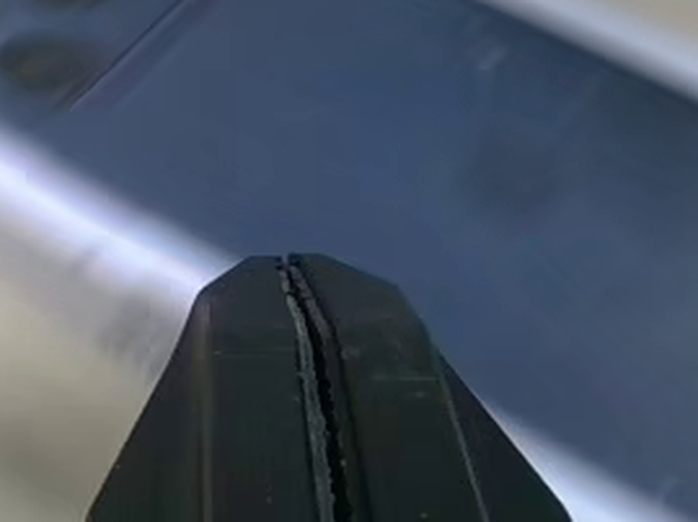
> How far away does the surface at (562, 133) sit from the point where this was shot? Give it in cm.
17.7
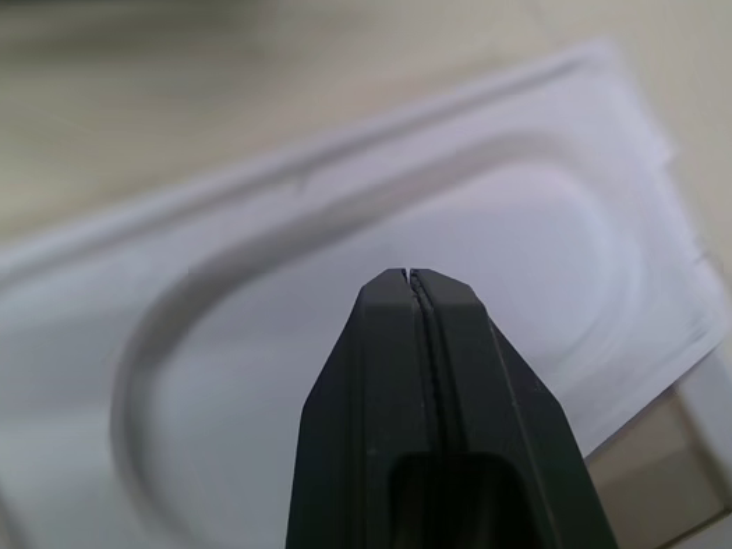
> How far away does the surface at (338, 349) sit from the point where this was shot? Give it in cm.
7.4
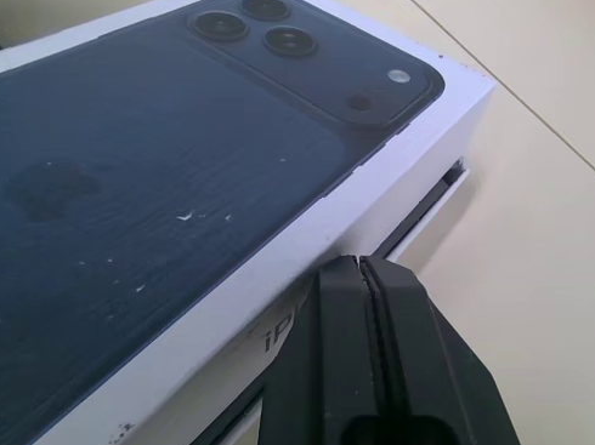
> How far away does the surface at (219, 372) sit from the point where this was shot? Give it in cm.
8.4
